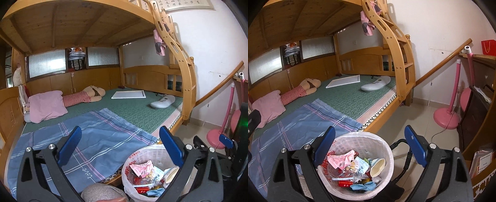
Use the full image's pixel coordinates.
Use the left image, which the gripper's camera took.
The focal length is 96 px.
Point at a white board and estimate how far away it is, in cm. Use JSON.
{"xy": [129, 94], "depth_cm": 148.0}
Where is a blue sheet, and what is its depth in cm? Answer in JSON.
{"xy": [93, 140], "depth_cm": 54.9}
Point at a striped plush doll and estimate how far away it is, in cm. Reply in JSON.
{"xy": [83, 96], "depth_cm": 128.7}
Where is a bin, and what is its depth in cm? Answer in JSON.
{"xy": [139, 155], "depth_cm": 38.7}
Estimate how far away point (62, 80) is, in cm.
135.3
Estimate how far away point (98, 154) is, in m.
0.435
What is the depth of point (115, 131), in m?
0.626
